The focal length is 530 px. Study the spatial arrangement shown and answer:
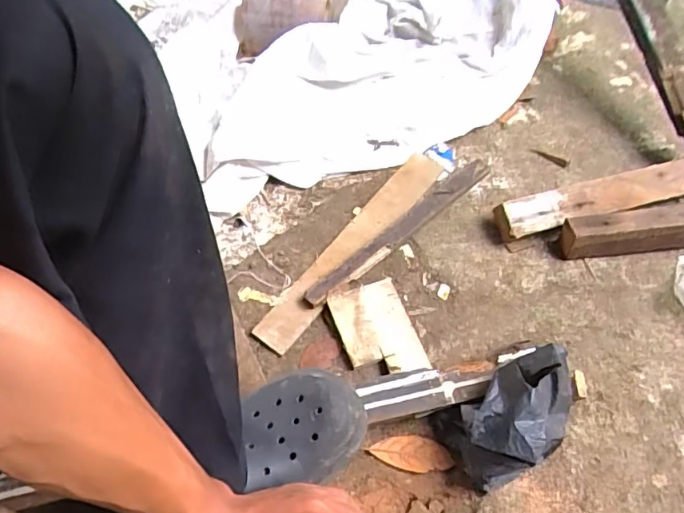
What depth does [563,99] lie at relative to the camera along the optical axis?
1057 millimetres

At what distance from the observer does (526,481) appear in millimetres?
656

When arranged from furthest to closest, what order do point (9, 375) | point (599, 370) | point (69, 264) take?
point (599, 370), point (69, 264), point (9, 375)

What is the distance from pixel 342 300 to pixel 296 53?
0.48 meters

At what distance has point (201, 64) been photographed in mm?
1090

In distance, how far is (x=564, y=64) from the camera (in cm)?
112.7

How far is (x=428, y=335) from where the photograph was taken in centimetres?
76.7

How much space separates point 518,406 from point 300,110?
24.25 inches

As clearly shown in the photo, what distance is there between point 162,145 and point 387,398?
19.22 inches

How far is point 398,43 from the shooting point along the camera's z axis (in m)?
1.07

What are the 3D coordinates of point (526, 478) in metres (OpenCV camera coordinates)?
(0.228, 0.274, 0.658)

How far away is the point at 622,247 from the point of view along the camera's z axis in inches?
32.47

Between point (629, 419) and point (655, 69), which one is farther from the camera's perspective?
point (655, 69)

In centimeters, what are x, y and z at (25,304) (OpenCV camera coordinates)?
(-14.8, 2.3, 24.9)

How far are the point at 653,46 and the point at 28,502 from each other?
3.806ft

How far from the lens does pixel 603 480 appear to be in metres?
0.66

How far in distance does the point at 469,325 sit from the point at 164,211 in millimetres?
569

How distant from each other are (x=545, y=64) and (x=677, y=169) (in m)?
0.37

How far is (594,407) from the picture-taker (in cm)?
70.8

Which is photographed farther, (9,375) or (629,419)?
(629,419)

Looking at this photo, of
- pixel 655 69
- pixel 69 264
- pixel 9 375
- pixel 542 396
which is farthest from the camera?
pixel 655 69

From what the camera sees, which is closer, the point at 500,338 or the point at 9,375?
the point at 9,375

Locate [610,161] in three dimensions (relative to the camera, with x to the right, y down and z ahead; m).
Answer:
(0.484, -0.171, 0.962)
